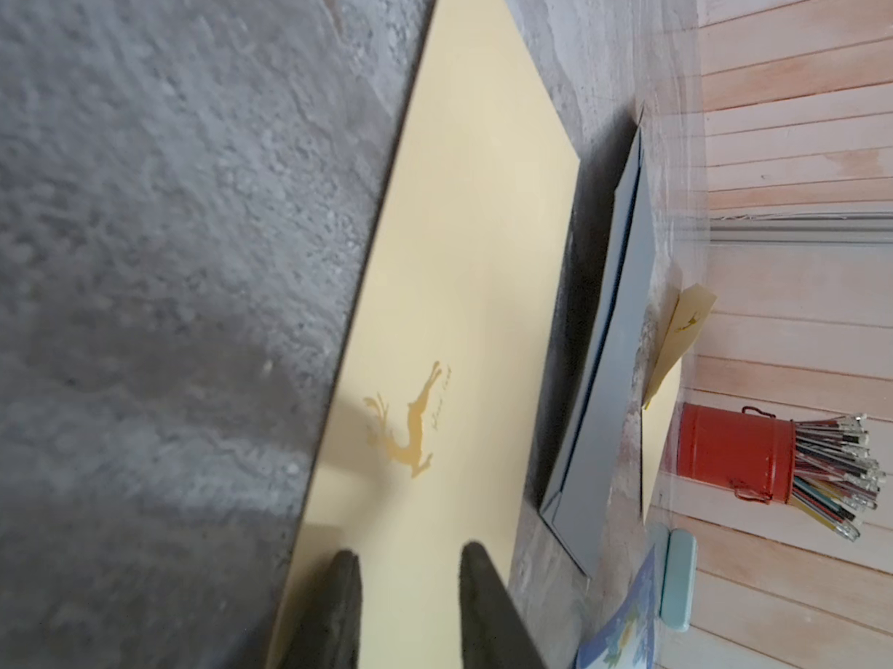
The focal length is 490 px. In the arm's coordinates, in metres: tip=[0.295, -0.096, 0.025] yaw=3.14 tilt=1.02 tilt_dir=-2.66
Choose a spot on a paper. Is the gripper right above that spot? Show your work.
Paper: pixel (434, 405)
Spot straight below the gripper: (370, 549)
Offset right in the picture ~ 0.024 m
Offset up in the picture ~ 0.022 m
Picture right, in the arm's axes = (cos(yaw), sin(yaw)) = (cos(3.14), sin(3.14)) = (-1.000, 0.002)
Picture up, in the arm's axes = (-sin(yaw), cos(yaw)) = (-0.002, -1.000)
Move = offset right * picture right + offset up * picture up = 0.024 * (-1.000, 0.002) + 0.022 * (-0.002, -1.000) = (-0.024, -0.022) m
Goal = tip + move = (0.295, -0.096) + (-0.024, -0.022) = (0.271, -0.118) m
Distance to move = sqrt((-0.024)**2 + (-0.022)**2) = 0.033 m
Lined up (within 0.02 m)? 0.033 >= 0.02, so no
